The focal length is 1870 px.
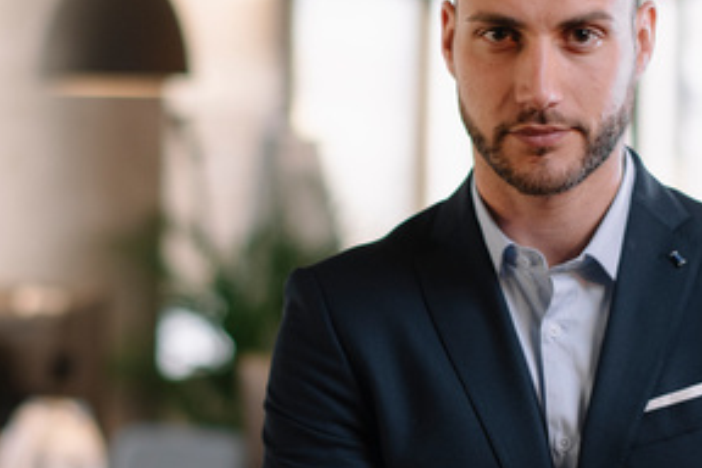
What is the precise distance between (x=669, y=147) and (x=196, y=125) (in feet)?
7.47

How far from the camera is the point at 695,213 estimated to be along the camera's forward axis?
1752 millimetres

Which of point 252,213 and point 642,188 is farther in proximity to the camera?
point 252,213

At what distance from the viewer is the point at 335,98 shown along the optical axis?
379 inches

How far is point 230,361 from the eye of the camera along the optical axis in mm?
7941

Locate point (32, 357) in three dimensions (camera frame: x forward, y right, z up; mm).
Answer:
(5000, -857, -331)

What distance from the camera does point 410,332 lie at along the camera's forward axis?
171 centimetres

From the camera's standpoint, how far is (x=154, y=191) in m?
8.07

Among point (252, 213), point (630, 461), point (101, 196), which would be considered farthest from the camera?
point (252, 213)

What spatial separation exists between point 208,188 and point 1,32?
166 centimetres

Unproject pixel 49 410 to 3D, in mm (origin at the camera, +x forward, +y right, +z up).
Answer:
(4492, -729, -427)

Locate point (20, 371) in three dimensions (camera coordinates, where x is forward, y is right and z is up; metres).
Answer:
(5.01, -0.89, -0.37)

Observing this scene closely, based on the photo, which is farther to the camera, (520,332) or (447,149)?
(447,149)

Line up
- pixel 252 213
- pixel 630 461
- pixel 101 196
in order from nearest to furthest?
pixel 630 461 < pixel 101 196 < pixel 252 213

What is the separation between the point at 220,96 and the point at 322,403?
765cm

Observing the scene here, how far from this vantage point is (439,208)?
1.82 meters

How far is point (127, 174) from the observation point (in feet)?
25.9

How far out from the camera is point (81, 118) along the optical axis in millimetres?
7762

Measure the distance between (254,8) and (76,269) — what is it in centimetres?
219

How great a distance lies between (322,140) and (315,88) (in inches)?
10.9

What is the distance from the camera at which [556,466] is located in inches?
66.4

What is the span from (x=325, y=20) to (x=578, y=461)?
807 centimetres

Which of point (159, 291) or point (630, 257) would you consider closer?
point (630, 257)
